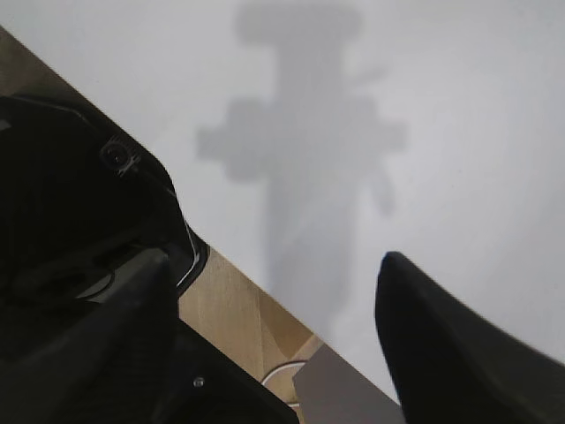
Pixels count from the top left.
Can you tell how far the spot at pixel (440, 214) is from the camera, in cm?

Depth: 33 cm.

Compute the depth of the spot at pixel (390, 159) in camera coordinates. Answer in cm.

The camera is 32 cm from the spot at pixel (390, 159).

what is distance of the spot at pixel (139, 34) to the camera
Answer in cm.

Around 30 cm.

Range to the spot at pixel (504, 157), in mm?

That's 333 mm.

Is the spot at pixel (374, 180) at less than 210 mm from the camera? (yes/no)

No.

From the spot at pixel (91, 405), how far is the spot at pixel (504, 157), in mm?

It comes to 337 mm.

